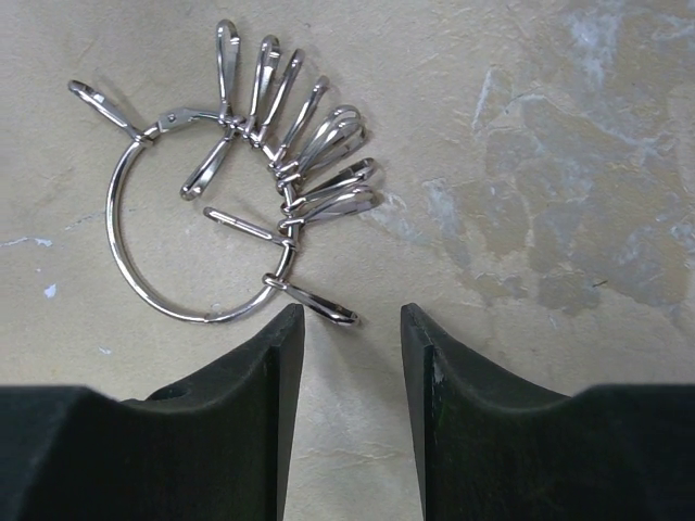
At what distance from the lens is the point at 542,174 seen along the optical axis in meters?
0.143

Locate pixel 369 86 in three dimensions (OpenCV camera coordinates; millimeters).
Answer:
(5, -65, 153)

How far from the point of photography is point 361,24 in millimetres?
152

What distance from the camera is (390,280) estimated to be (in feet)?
0.515

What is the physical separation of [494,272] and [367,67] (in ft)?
0.282

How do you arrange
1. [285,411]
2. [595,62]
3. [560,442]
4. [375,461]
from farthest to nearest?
[375,461] > [595,62] > [285,411] > [560,442]

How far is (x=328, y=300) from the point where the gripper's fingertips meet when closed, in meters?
0.016

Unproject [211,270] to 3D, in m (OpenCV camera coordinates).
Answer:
(-0.058, 0.002, 0.172)

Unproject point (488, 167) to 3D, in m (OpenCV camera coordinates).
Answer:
(0.046, -0.034, 0.147)

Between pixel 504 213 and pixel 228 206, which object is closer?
pixel 504 213

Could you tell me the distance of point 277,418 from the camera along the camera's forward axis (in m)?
0.097

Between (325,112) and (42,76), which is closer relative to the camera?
(325,112)

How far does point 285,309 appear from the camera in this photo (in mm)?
133

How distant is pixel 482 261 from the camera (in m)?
0.150

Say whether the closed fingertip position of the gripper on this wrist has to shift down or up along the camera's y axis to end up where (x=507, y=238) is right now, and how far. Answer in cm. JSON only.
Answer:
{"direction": "up", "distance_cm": 2.5}

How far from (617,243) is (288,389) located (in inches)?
4.55

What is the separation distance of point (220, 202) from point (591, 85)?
13.8 centimetres

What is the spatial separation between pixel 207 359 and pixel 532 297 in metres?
0.128

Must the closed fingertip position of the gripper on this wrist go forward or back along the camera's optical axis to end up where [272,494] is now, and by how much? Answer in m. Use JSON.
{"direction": "back", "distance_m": 0.058}

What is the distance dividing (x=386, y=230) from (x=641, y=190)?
85mm

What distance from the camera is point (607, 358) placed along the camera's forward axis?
14.4cm

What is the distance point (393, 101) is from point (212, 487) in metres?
0.133

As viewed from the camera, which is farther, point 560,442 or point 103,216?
point 103,216

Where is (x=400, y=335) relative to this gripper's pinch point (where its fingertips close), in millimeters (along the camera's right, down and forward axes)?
(18, 10, 8)

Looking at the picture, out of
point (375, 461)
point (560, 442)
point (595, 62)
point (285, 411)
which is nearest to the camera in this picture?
point (560, 442)

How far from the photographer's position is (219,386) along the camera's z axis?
7.7 cm

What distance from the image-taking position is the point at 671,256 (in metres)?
0.137
